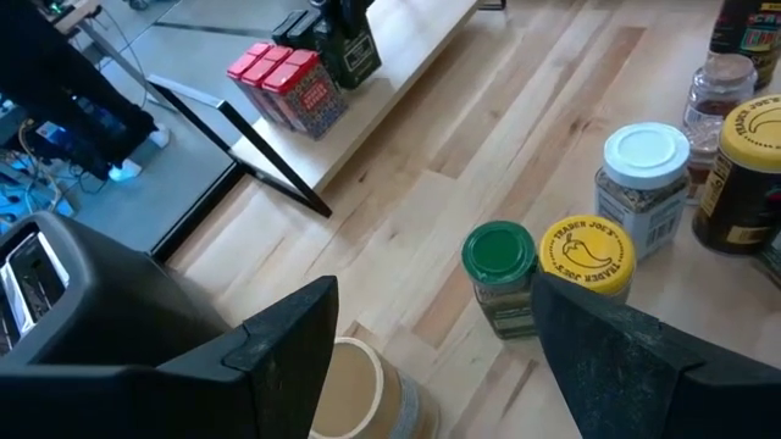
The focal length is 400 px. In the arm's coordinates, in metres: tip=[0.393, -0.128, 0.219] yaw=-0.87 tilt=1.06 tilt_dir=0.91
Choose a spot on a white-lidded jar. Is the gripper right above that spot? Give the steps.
White-lidded jar: pixel (641, 178)
Spot straight below the gripper: (520, 437)
Offset right in the picture ≈ 0.105 m
Offset up in the picture ≈ 0.112 m
Picture right, in the arm's axes = (cos(yaw), sin(yaw)) = (cos(-0.87), sin(-0.87)) = (0.645, -0.764)
Picture up, in the arm's axes = (-sin(yaw), cos(yaw)) = (0.764, 0.645)
Move = offset right · picture right + offset up · picture up = 0.105 · (0.645, -0.764) + 0.112 · (0.764, 0.645) = (0.153, -0.008) m
Target = tip + move = (0.393, -0.128) + (0.153, -0.008) = (0.546, -0.136) m
Distance to move = √(0.153² + (-0.008)²) = 0.153 m
Lined up (within 0.02 m)? 0.153 ≥ 0.02, so no
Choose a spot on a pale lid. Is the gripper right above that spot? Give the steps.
Pale lid: pixel (647, 148)
Spot straight below the gripper: (520, 437)
Offset right in the picture ≈ 0.114 m
Offset up in the picture ≈ 0.130 m
Picture right, in the arm's axes = (cos(yaw), sin(yaw)) = (cos(-0.87), sin(-0.87)) = (0.645, -0.764)
Picture up, in the arm's axes = (-sin(yaw), cos(yaw)) = (0.764, 0.645)
Move = offset right · picture right + offset up · picture up = 0.114 · (0.645, -0.764) + 0.130 · (0.764, 0.645) = (0.173, -0.003) m
Target = tip + move = (0.393, -0.128) + (0.173, -0.003) = (0.566, -0.131) m
Distance to move = √(0.173² + (-0.003)²) = 0.173 m
Lined up (within 0.02 m)? 0.173 ≥ 0.02, so no
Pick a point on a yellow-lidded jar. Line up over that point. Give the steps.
Yellow-lidded jar: pixel (587, 249)
Spot straight below the gripper: (520, 437)
Offset right in the picture ≈ 0.062 m
Offset up in the picture ≈ 0.071 m
Picture right, in the arm's axes = (cos(yaw), sin(yaw)) = (cos(-0.87), sin(-0.87)) = (0.645, -0.764)
Picture up, in the arm's axes = (-sin(yaw), cos(yaw)) = (0.764, 0.645)
Move = offset right · picture right + offset up · picture up = 0.062 · (0.645, -0.764) + 0.071 · (0.764, 0.645) = (0.094, -0.002) m
Target = tip + move = (0.393, -0.128) + (0.094, -0.002) = (0.487, -0.130) m
Distance to move = √(0.094² + (-0.002)²) = 0.094 m
Lined up before moving (within 0.02 m)? 0.094 ≥ 0.02, so no
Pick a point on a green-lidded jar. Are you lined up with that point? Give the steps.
Green-lidded jar: pixel (500, 249)
Spot straight below the gripper: (520, 437)
Offset right in the picture ≈ 0.017 m, after correcting for the viewing angle (in raw pixels, the point is left of the landing spot)
Offset up in the picture ≈ 0.084 m
Picture right, in the arm's axes = (cos(yaw), sin(yaw)) = (cos(-0.87), sin(-0.87)) = (0.645, -0.764)
Picture up, in the arm's axes = (-sin(yaw), cos(yaw)) = (0.764, 0.645)
Move = offset right · picture right + offset up · picture up = 0.017 · (0.645, -0.764) + 0.084 · (0.764, 0.645) = (0.075, 0.041) m
Target = tip + move = (0.393, -0.128) + (0.075, 0.041) = (0.468, -0.087) m
Distance to move = √(0.075² + 0.041²) = 0.085 m
Lined up (within 0.02 m)? 0.085 ≥ 0.02, so no
